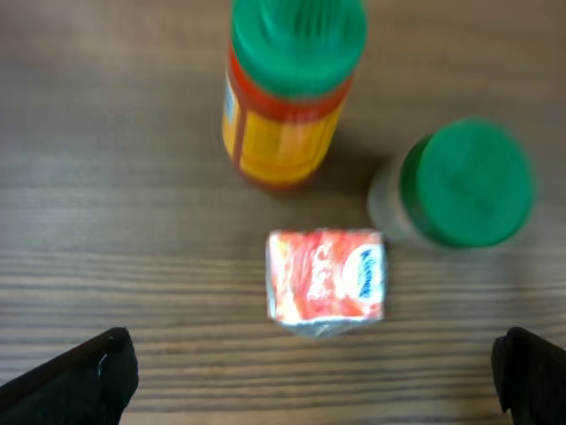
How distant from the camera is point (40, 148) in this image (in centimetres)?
25.1

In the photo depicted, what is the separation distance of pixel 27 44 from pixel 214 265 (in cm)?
18.3

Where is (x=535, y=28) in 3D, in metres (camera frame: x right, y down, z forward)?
(0.202, -0.147, 0.285)

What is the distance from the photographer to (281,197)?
258 millimetres

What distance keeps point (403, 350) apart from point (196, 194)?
17.3 centimetres

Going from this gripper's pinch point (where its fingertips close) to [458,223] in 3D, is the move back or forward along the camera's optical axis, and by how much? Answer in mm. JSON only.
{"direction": "forward", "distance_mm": 79}

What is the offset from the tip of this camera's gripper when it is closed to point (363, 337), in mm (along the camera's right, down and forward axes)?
(46, 50, 157)

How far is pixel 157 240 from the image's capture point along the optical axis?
25.0 centimetres

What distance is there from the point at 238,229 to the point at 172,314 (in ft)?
0.22

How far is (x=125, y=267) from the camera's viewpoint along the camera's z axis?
9.72 inches

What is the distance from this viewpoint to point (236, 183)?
0.842ft

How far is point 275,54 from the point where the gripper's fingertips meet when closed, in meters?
0.09

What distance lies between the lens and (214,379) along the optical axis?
0.800ft

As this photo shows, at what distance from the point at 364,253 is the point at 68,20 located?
0.24m

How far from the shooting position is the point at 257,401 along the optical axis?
244 millimetres

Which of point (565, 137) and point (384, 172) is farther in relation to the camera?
point (565, 137)

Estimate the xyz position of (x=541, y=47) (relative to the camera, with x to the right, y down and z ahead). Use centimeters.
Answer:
(20.6, -13.1, 28.4)

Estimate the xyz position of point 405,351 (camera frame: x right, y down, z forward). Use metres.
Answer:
(0.083, 0.094, 0.253)

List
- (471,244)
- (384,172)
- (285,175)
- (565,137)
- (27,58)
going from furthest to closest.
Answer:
(565,137)
(27,58)
(384,172)
(285,175)
(471,244)

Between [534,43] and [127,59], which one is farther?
[534,43]

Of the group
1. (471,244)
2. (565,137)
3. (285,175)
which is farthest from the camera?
(565,137)

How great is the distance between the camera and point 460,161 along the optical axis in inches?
7.05

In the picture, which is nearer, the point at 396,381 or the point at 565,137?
the point at 396,381

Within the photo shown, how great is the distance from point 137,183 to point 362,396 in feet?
0.66

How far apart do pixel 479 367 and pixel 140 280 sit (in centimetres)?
23.5

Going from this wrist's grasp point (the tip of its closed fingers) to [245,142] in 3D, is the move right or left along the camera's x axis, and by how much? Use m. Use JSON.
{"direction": "left", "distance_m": 0.025}

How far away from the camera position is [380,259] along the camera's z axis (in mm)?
224
